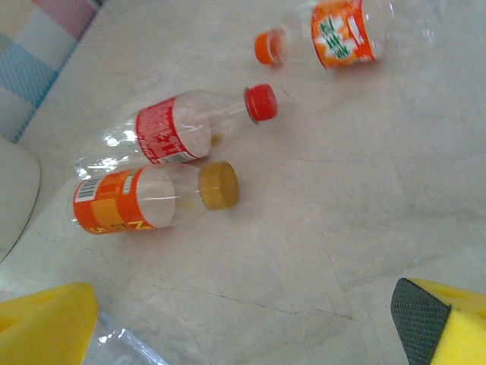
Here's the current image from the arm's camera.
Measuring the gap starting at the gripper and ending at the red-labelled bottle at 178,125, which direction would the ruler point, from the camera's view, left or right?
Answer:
Left.
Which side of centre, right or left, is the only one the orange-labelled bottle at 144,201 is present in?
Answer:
Left.
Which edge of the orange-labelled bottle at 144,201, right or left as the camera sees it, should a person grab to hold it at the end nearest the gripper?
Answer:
Right.
